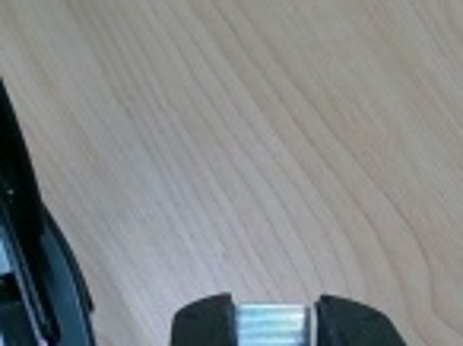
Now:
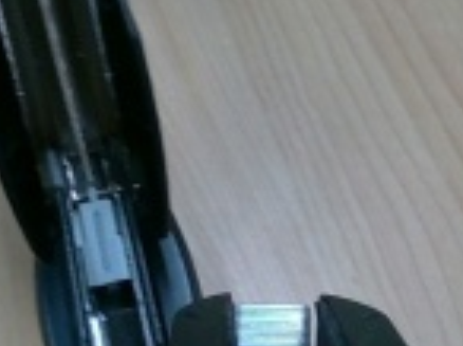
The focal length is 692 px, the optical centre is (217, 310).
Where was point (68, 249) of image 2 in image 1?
out of view
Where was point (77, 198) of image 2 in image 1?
out of view
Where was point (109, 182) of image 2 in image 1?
out of view
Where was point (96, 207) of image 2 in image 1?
out of view
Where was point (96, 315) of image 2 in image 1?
out of view
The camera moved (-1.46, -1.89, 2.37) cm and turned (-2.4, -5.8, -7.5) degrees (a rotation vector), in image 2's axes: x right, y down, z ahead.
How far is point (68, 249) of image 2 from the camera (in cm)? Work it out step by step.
Match in image 1: out of view, so can't triangulate
Depth ≈ 19.9 cm
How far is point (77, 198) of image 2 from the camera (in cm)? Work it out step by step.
Match in image 1: out of view, so can't triangulate
Depth ≈ 20.6 cm
